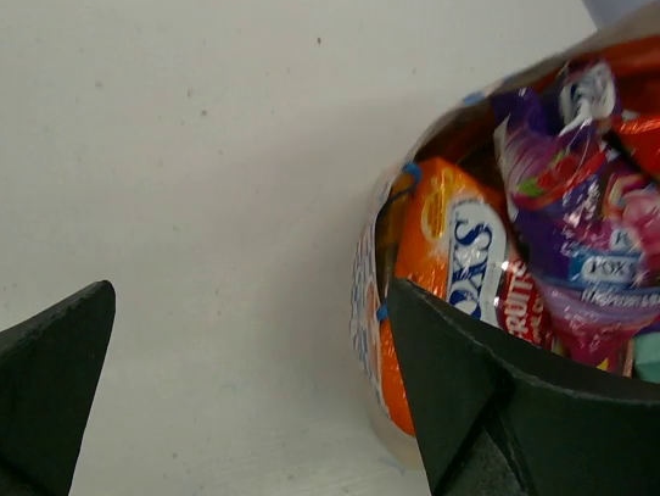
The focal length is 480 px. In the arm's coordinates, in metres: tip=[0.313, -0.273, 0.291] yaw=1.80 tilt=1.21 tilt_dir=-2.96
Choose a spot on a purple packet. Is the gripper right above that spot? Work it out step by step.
Purple packet: at (582, 210)
Spot straight below the gripper: (216, 352)
Error right in the image ~ 0.158 m
Error up in the image ~ 0.047 m
Image right, in the arm's axes = (cos(yaw), sin(yaw)) = (cos(1.80), sin(1.80)) = (-0.227, 0.974)
Image up, in the arm's axes = (-sin(yaw), cos(yaw)) = (-0.974, -0.227)
Move = error right * image right + error up * image up = 0.158 * (-0.227, 0.974) + 0.047 * (-0.974, -0.227) = (-0.082, 0.143) m
New position = tip + move = (0.313, -0.273) + (-0.082, 0.143) = (0.231, -0.130) m
Length of the move = sqrt((-0.082)**2 + 0.143**2) = 0.165 m
Lined up (within 0.02 m)? 0.165 >= 0.02, so no
